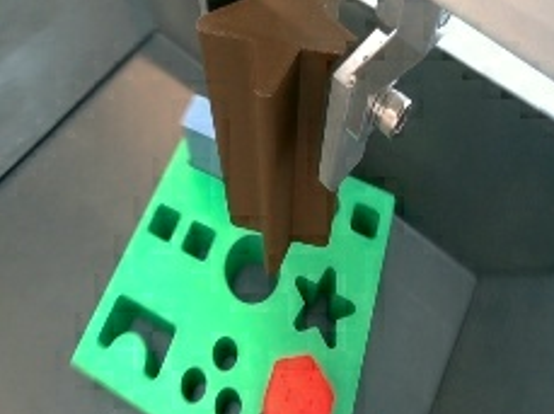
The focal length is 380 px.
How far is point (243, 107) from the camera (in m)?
0.134
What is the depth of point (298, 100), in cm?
12.8
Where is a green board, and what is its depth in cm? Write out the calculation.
Location: (172, 289)
Edge pixels: (107, 290), (363, 343)
Apparent span = sqrt((363 - 107)^2 + (343 - 290)^2) = 261 px
Real span: about 23.3 cm
Distance from the camera = focal length * real span / apparent span = 380 * 23.3 / 261 = 33.9 cm
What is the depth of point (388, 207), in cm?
38.0
